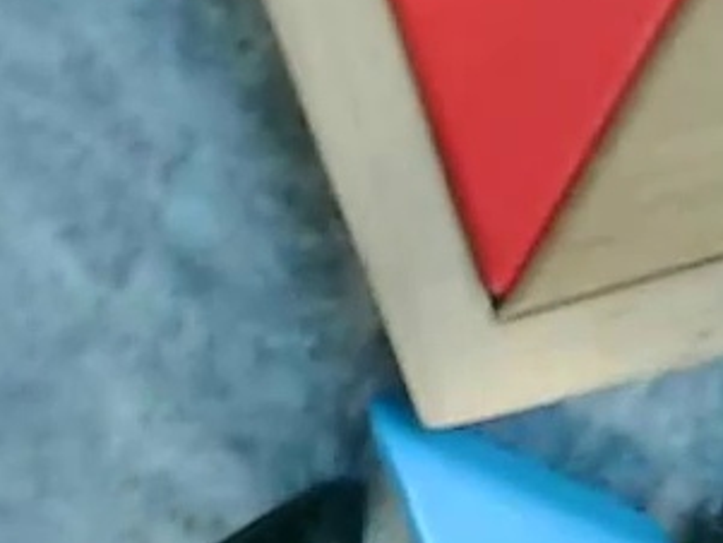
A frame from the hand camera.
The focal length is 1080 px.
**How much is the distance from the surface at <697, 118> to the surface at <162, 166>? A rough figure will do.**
5 cm

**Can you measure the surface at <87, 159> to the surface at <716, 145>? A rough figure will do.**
6 cm

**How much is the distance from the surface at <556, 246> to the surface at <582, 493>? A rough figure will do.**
3 cm

